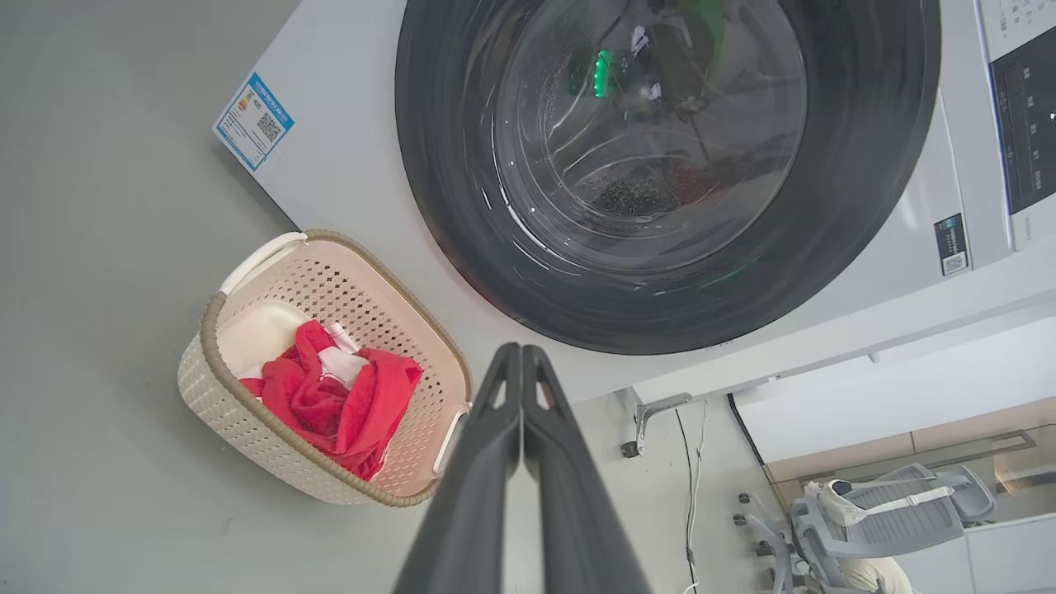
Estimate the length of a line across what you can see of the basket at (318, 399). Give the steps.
True size ≈ 22.4 cm
Edge pixels: (267, 470), (401, 287)
Size in pixels = sqrt((401 - 267)^2 + (470 - 287)^2) = 227 px
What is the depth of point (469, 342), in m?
0.559
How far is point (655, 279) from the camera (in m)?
0.449
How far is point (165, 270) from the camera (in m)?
0.403
